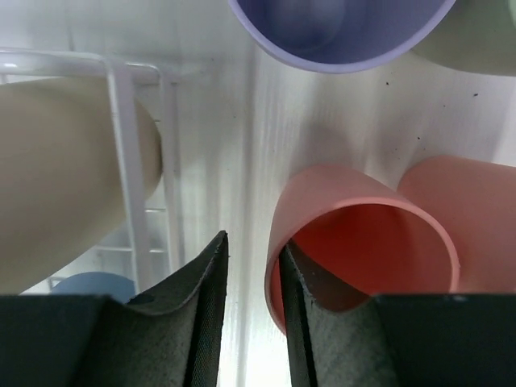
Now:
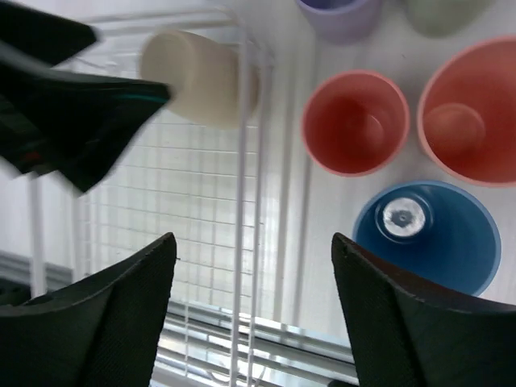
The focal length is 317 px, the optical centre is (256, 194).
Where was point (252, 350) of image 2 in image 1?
out of view
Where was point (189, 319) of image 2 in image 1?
out of view
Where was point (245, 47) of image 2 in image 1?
[127, 123]
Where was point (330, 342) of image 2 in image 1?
out of view
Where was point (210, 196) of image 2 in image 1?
hidden
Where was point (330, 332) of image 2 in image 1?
out of view
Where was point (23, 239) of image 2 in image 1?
out of view
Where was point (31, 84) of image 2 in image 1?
moved
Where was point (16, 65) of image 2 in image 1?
moved
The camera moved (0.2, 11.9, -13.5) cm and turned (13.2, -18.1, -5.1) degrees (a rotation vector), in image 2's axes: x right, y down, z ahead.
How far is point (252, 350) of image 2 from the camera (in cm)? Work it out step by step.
In image 1: out of view, so can't triangulate
Depth ~ 39.5 cm
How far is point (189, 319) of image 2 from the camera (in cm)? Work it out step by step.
In image 1: out of view, so can't triangulate
Depth ~ 42.7 cm
